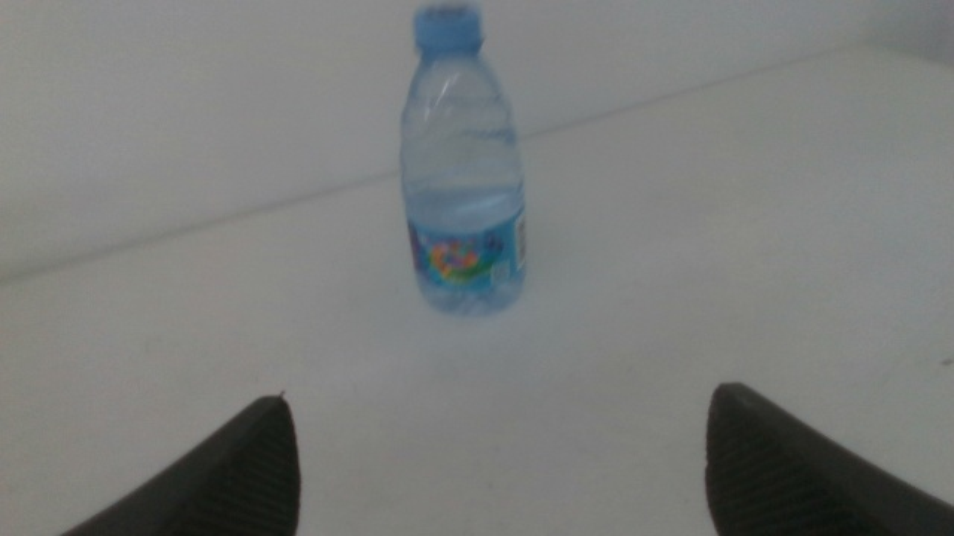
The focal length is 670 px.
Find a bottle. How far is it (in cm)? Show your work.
Pixel: (462, 173)
Edges: (402, 163), (518, 156)
Apparent span = sqrt((518 - 402)^2 + (163 - 156)^2) = 116 px
True span ≈ 6.1 cm
Distance from the camera = focal length * true span / apparent span = 670 * 6.1 / 116 = 35.2 cm
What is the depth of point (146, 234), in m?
0.47
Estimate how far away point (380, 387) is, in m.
0.34
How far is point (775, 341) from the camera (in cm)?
34.9
